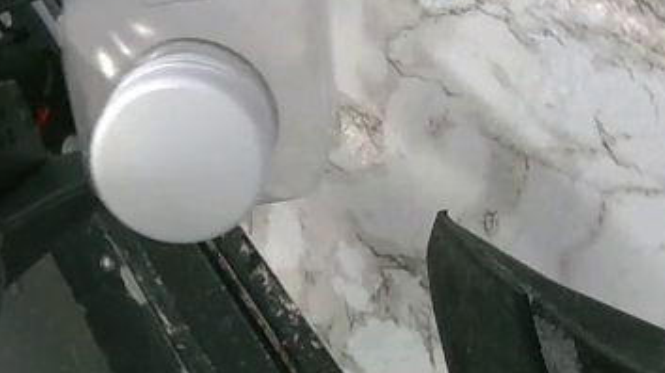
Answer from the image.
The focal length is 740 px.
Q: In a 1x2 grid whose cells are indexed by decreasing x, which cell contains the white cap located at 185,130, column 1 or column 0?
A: column 1
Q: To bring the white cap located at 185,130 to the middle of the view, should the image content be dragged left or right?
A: right
